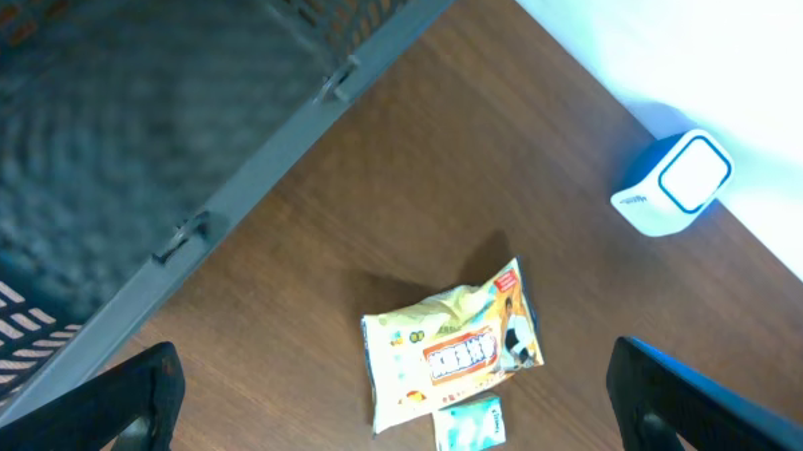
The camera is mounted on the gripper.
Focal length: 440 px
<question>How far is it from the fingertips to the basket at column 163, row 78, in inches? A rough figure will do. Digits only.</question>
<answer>17</answer>
